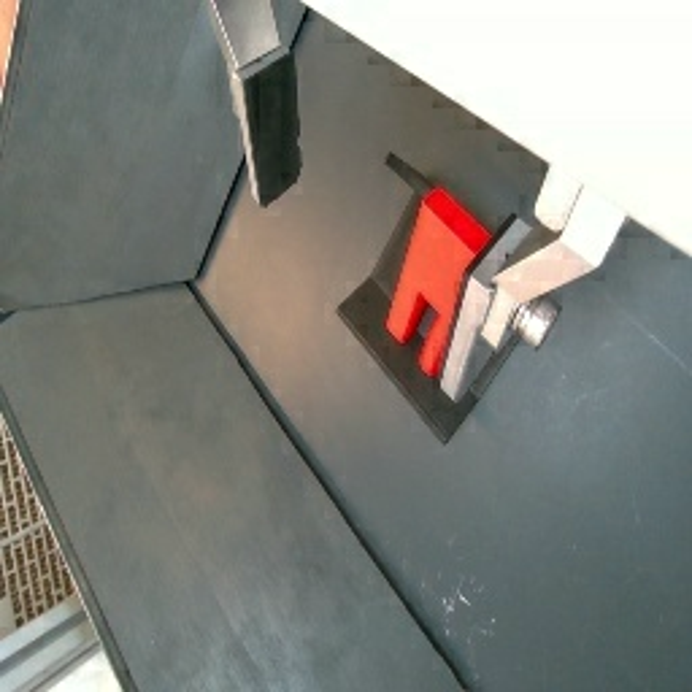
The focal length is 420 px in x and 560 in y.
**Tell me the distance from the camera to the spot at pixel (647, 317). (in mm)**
about 277 mm

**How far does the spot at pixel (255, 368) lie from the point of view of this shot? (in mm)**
about 449 mm

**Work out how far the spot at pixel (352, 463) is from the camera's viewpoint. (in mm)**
about 398 mm

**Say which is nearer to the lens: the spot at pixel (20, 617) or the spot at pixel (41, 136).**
the spot at pixel (41, 136)

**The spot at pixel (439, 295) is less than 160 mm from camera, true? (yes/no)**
no

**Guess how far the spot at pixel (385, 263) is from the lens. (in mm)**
about 359 mm

